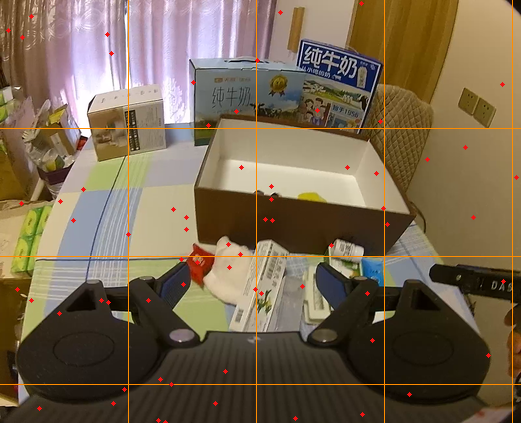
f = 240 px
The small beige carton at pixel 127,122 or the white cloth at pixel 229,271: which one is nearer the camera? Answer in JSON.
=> {"result": "white cloth"}
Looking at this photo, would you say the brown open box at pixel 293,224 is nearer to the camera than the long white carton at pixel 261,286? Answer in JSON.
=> {"result": false}
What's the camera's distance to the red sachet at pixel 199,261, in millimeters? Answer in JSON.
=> {"result_mm": 335}
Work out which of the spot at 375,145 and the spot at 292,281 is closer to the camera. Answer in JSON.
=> {"result": "spot at 292,281"}
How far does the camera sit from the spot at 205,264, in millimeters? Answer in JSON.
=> {"result_mm": 337}
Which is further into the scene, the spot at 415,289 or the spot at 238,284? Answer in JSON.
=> {"result": "spot at 238,284"}
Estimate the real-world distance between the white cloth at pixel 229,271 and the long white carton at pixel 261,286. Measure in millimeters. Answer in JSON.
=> {"result_mm": 53}
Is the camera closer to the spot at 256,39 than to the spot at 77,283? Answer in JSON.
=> {"result": false}
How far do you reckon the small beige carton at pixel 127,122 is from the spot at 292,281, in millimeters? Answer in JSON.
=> {"result_mm": 466}
